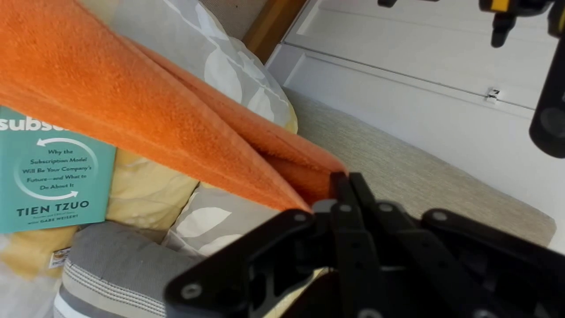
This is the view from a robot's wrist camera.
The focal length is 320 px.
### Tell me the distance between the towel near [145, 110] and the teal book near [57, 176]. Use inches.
About 19.1 inches.

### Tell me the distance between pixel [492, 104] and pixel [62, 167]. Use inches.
About 44.6 inches.

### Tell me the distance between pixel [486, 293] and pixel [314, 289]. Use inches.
About 1.6 inches.

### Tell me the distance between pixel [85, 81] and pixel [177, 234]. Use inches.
About 24.1 inches.

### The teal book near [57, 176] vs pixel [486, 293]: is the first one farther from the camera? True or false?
True.

